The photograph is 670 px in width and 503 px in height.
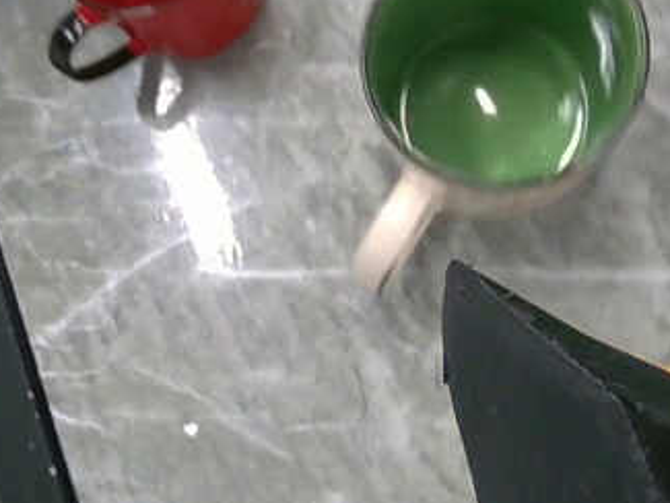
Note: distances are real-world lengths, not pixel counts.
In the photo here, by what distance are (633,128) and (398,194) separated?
0.14 metres

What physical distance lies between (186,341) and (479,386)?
31.0 cm

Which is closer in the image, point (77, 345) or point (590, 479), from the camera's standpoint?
point (590, 479)

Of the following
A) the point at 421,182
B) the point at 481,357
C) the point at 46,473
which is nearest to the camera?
the point at 481,357

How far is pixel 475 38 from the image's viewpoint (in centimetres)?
39.7

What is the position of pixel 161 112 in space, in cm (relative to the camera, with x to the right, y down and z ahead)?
(-9.5, -7.6, 43.1)

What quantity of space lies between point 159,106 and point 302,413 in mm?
179

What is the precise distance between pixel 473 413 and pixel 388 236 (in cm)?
18.7

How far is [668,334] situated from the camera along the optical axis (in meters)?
0.39

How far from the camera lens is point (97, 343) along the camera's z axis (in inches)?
16.87

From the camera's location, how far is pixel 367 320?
1.340 feet

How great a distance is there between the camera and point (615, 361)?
0.334ft

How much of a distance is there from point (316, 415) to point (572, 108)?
19.2cm

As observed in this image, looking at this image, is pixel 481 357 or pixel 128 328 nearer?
pixel 481 357

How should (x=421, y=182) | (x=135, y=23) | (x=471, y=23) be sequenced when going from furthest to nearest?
(x=471, y=23), (x=135, y=23), (x=421, y=182)

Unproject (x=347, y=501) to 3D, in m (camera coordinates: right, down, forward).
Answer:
(0.005, 0.120, 0.405)

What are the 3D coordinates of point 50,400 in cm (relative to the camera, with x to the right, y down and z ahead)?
(-15.4, 8.1, 43.1)

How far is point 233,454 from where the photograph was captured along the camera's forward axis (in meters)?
0.41

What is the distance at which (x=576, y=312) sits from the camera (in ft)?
1.30

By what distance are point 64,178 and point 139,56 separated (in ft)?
0.27

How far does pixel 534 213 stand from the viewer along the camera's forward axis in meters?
0.40

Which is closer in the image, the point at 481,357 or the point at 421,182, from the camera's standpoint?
the point at 481,357

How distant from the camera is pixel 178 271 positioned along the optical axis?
0.42m
